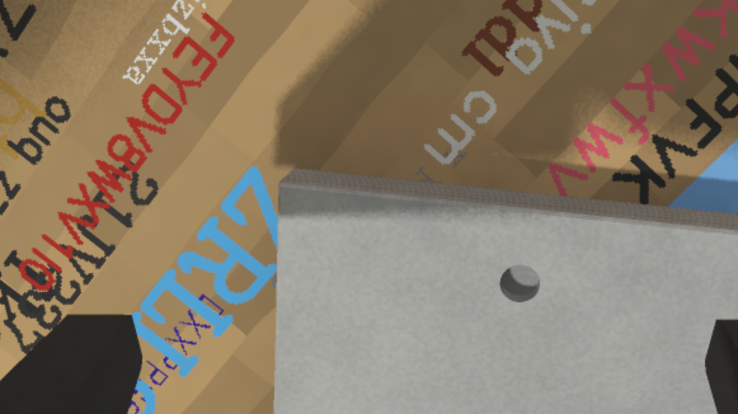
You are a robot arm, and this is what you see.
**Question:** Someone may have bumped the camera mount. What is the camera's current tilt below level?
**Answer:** 72°.

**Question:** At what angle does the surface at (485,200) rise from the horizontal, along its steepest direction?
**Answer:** 88°.

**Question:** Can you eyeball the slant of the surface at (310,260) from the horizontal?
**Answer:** 0°.

